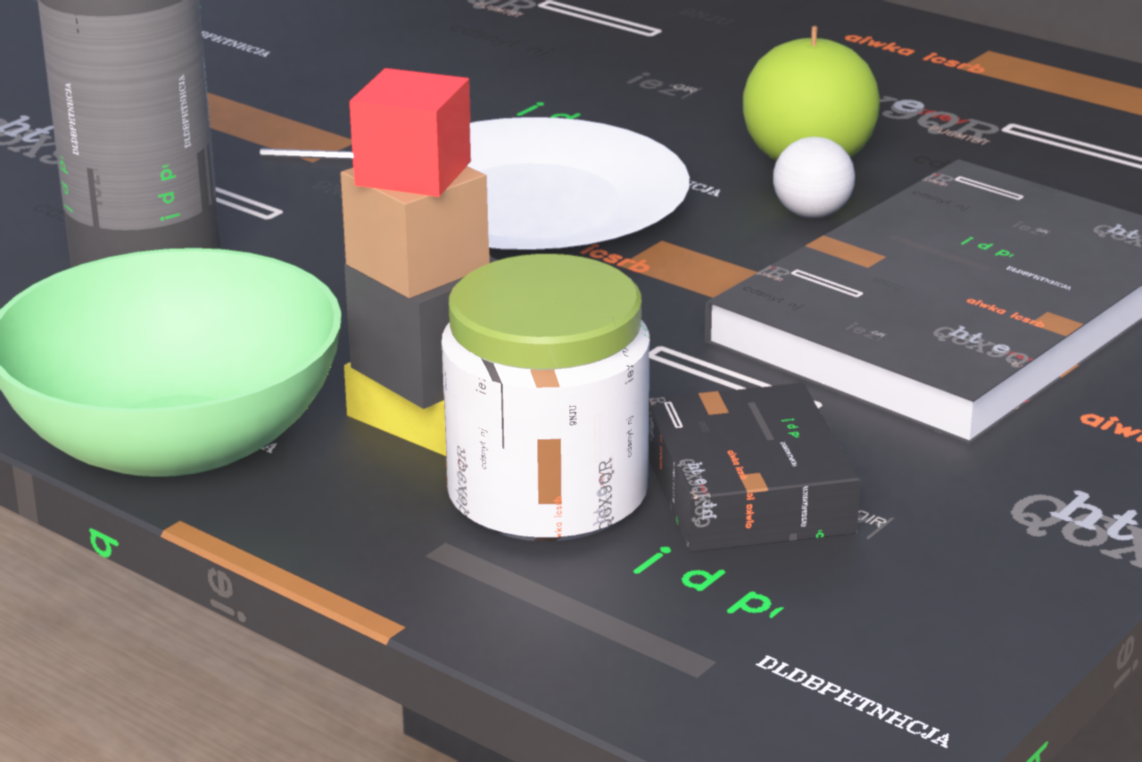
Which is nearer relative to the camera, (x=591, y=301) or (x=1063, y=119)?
(x=591, y=301)

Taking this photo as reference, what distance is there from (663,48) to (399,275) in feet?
1.686

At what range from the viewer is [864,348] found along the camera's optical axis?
107.4cm

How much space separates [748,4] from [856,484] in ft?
2.102

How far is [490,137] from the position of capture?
131.6cm

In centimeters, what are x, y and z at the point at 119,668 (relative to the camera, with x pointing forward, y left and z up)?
(236.4, 45.5, -29.0)

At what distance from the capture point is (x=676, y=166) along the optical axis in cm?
127.2

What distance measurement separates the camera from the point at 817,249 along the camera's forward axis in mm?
1164

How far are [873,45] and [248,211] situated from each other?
43.5cm

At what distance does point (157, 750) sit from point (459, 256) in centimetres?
134.8

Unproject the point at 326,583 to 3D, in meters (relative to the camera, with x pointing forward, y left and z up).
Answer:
(0.949, 0.099, -0.082)

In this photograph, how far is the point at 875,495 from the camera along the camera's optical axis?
3.298 feet

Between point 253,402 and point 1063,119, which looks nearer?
point 253,402

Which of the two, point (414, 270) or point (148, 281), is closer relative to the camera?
point (414, 270)

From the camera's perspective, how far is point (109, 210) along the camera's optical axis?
1.145 m

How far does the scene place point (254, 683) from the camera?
2341 millimetres

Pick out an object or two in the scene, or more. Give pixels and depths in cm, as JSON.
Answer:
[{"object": "block", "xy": [410, 132], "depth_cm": 97.3}, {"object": "bowl", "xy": [168, 357], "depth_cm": 109.1}]

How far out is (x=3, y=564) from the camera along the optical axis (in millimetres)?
2532
